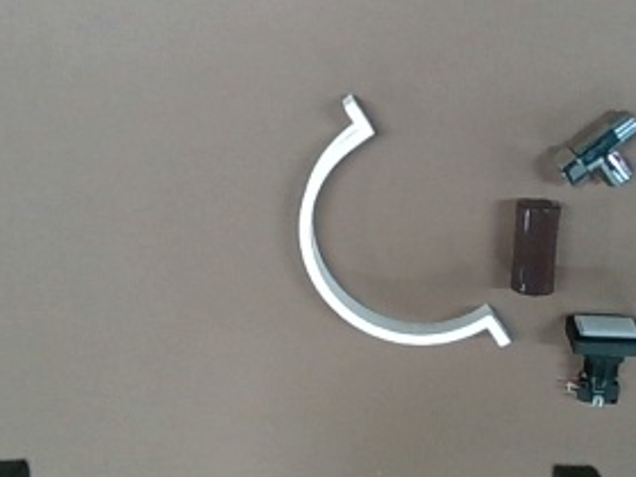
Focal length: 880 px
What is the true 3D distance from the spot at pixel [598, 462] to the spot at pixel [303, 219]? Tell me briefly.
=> Roughly 11.2 inches.
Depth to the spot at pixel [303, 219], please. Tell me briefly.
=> The camera is 23.4 inches from the spot at pixel [303, 219].
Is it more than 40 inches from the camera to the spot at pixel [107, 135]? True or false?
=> False.
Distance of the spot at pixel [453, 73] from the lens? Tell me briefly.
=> I'd say 22.7 inches.
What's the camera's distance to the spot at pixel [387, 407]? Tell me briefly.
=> It's about 25.6 inches away.
